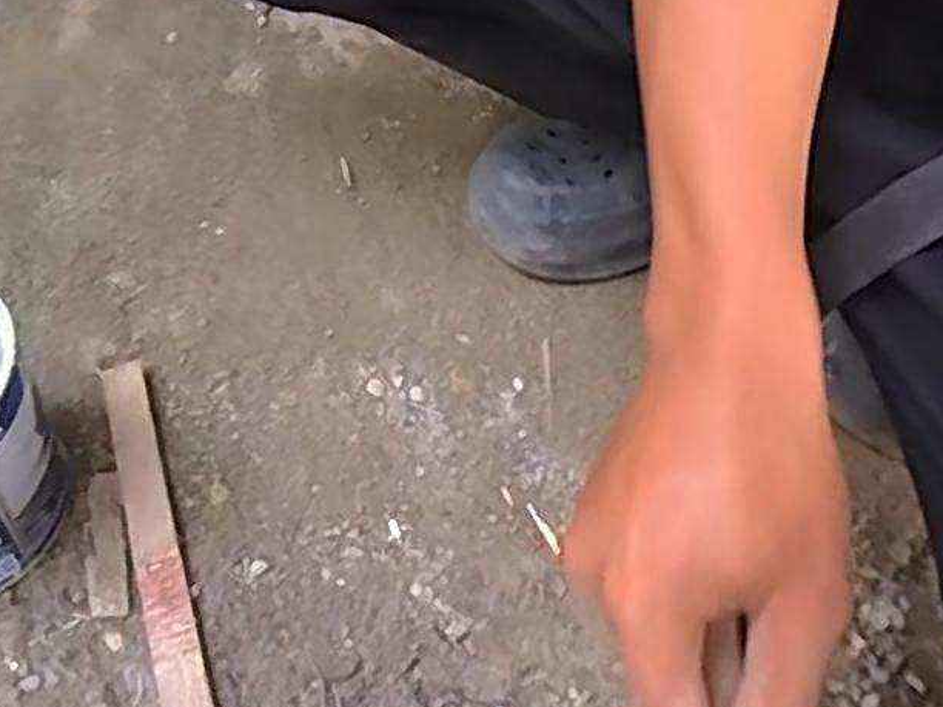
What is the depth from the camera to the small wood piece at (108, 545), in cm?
48.6
